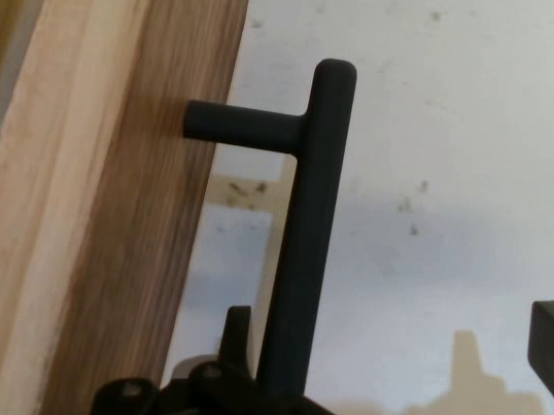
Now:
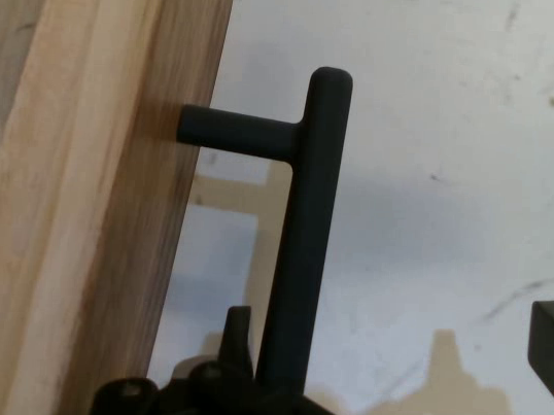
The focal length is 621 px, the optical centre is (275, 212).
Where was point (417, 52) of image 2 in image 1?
out of view
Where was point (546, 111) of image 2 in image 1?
out of view
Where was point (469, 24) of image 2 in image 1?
out of view
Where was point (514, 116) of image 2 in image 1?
out of view
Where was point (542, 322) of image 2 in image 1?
on the gripper
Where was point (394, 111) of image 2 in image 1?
out of view
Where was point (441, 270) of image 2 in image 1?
out of view
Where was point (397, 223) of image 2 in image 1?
out of view
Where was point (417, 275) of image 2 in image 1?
out of view
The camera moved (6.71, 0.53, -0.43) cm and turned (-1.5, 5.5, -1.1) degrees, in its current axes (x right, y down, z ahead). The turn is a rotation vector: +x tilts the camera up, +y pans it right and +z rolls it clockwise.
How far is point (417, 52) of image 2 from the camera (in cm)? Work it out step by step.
Same point in image 1: out of view, so can't triangulate
Depth ≈ 29.4 cm
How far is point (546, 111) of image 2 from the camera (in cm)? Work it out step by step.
Same point in image 1: out of view, so can't triangulate
Depth ≈ 28.4 cm
